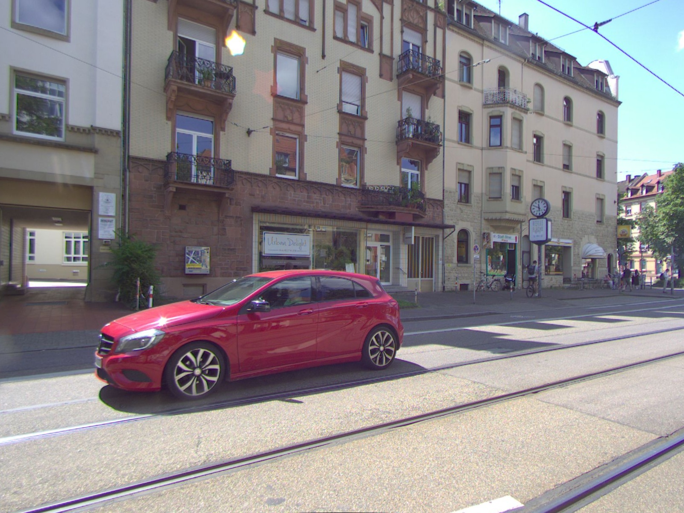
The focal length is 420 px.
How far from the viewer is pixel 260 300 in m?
5.35

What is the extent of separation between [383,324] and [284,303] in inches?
65.9

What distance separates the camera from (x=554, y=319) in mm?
12435

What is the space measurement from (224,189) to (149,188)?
269 cm

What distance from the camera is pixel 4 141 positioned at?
43.5 ft

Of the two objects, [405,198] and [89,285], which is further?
[405,198]

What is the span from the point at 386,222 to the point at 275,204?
251 inches

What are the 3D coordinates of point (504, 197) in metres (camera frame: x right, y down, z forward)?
(10.01, -3.48, 25.86)

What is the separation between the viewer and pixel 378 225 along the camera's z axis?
71.2 feet

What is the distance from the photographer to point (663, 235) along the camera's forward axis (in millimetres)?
46030

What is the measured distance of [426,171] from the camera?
23.9 m

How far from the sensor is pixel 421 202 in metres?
22.7

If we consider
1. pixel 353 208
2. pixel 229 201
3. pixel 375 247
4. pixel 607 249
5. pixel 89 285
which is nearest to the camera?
pixel 89 285

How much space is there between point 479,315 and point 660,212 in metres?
46.4

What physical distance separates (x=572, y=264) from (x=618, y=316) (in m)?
21.1

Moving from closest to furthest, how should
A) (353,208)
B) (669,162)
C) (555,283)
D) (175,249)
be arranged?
(175,249) → (353,208) → (555,283) → (669,162)

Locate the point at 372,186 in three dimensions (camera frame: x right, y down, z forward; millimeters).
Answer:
(1538, -3430, 21492)

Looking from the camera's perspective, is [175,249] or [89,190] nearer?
[89,190]

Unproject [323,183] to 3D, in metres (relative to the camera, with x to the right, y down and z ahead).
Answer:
(-0.86, -3.32, 19.90)

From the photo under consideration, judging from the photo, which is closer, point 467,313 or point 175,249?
point 467,313

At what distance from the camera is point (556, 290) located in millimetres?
25475

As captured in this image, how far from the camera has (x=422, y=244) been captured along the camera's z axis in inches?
936

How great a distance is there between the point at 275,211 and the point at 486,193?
1432 centimetres
